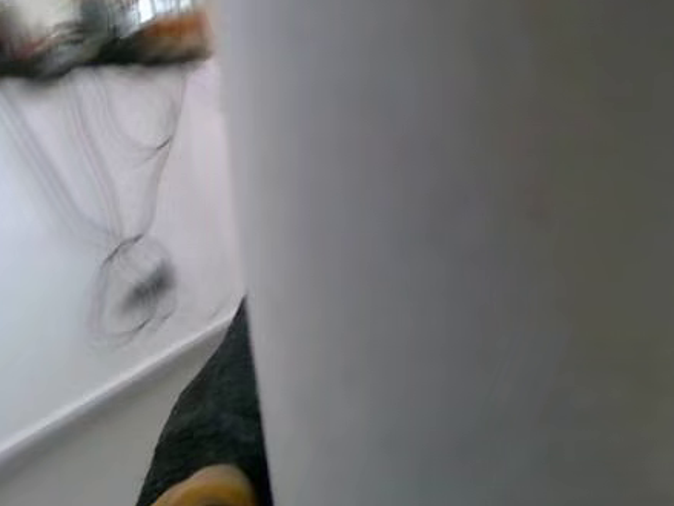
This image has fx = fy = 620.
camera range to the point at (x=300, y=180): 5 centimetres
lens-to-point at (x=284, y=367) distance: 6 centimetres
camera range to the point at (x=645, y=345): 5 centimetres
